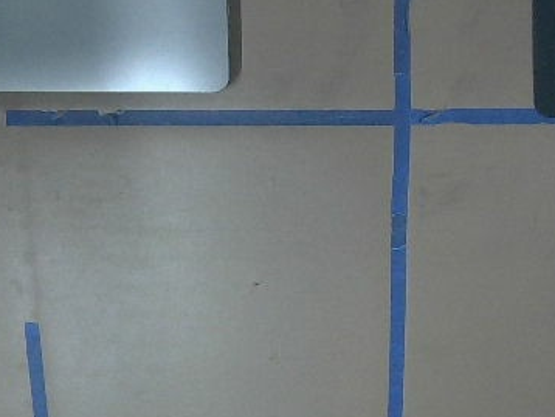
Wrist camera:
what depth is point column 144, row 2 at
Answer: 439 mm
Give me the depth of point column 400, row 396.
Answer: 485 mm
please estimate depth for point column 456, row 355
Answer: 475 mm
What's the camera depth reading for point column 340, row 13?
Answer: 435 mm
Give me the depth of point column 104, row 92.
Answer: 460 mm
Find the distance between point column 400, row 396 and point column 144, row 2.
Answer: 304 mm
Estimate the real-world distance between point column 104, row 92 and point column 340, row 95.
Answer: 147 mm
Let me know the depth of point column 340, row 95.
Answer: 445 mm
